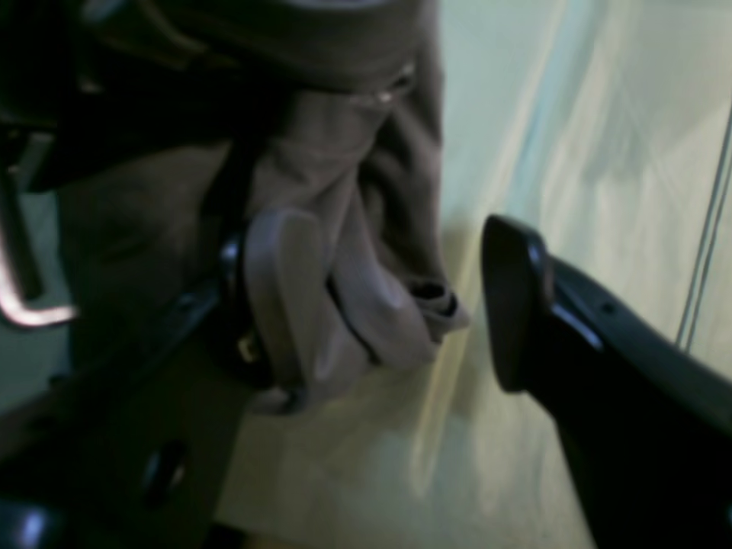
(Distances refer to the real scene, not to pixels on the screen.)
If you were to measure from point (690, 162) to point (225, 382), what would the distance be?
0.318 meters

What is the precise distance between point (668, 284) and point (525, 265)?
0.220 metres

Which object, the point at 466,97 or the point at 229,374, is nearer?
the point at 229,374

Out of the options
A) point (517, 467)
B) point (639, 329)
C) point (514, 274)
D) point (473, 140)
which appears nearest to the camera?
point (639, 329)

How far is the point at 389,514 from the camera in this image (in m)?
0.205

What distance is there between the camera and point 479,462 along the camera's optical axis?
0.699 feet

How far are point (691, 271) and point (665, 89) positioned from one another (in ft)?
0.441

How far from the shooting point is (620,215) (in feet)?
0.823

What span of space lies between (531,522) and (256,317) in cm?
19.9

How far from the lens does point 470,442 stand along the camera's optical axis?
21.6 cm

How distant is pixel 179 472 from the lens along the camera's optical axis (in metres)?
0.072

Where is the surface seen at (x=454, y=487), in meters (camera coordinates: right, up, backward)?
(0.046, -0.109, -0.209)

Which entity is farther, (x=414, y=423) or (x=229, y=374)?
(x=414, y=423)

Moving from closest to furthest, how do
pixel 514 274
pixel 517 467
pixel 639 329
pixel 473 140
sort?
pixel 639 329 → pixel 514 274 → pixel 517 467 → pixel 473 140

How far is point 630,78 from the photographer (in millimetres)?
279

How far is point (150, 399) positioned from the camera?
0.066 metres

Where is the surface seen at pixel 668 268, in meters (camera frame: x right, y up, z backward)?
(0.187, 0.004, -0.243)

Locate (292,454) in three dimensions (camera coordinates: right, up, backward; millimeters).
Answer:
(-36, -89, -210)

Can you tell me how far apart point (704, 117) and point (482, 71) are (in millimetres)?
161

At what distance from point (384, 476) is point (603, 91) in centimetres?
28.3

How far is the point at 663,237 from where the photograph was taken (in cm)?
24.8

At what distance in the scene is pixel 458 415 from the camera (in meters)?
0.219

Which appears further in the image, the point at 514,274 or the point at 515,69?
the point at 515,69
